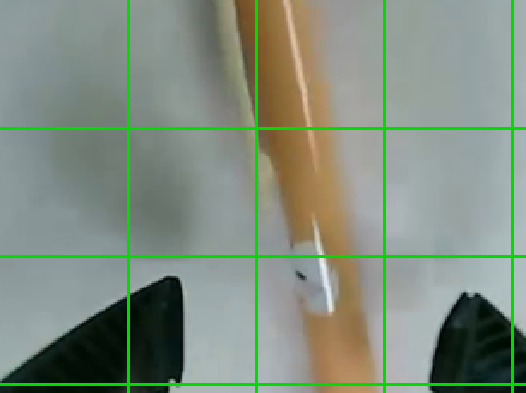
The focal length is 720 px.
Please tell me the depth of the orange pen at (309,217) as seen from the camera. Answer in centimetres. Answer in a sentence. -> From where the picture was taken, the orange pen at (309,217) is about 16 centimetres away.
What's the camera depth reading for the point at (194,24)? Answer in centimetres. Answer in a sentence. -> Relative to the camera, the point at (194,24) sits at a depth of 14 centimetres.
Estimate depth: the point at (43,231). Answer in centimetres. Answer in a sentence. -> The estimated depth of the point at (43,231) from the camera is 16 centimetres.
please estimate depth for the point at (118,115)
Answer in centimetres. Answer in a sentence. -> Along the camera's viewing axis, the point at (118,115) is 15 centimetres out.
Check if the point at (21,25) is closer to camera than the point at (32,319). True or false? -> True.
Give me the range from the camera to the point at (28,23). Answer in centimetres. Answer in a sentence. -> The point at (28,23) sits 14 centimetres from the camera.
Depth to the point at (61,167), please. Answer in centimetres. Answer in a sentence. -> The z-distance from the camera to the point at (61,167) is 16 centimetres.
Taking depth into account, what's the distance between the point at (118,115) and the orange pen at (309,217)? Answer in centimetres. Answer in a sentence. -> The point at (118,115) and the orange pen at (309,217) sit about 5 centimetres from each other.
